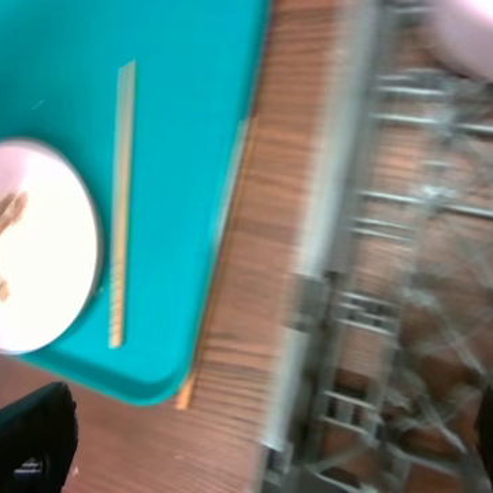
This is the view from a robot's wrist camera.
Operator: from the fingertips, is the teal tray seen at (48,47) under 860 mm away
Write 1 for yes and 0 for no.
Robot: 1
